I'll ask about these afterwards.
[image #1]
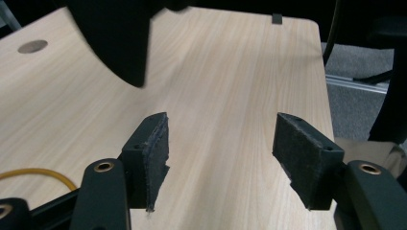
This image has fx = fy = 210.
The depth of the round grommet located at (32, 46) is 0.392 m.
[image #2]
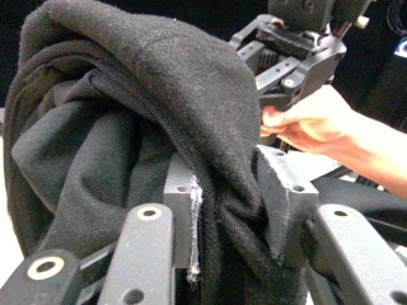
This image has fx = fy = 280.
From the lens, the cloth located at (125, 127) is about 0.121 m away.
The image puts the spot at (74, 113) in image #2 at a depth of 0.116 m.
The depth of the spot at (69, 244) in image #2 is 0.089 m.
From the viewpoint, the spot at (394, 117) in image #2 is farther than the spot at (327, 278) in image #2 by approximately 1.215 m.
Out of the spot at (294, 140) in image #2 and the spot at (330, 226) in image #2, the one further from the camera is the spot at (294, 140) in image #2.
